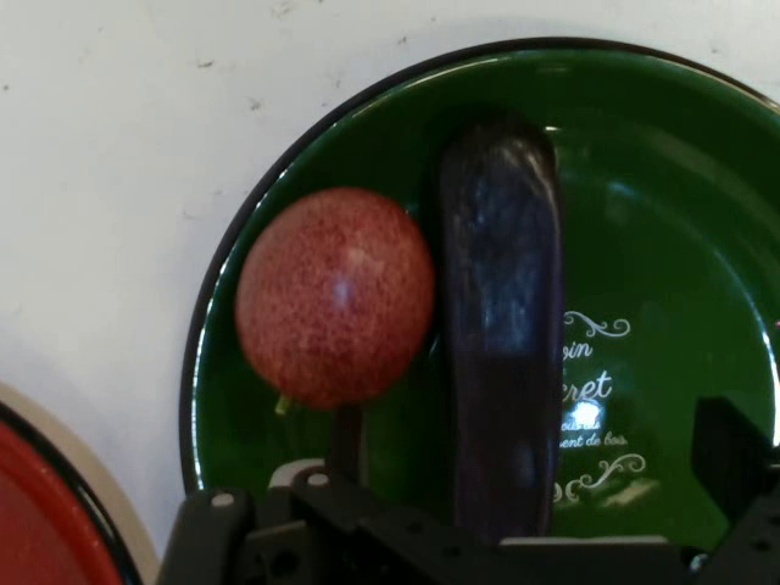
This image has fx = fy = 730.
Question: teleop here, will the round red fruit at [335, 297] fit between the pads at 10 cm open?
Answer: yep

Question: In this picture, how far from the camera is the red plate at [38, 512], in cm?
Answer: around 24.2 cm

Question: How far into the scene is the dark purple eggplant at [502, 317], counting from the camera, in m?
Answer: around 0.213 m

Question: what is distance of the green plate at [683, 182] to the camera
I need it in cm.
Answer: around 24.8 cm

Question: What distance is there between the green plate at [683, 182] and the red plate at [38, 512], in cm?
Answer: around 23.8 cm

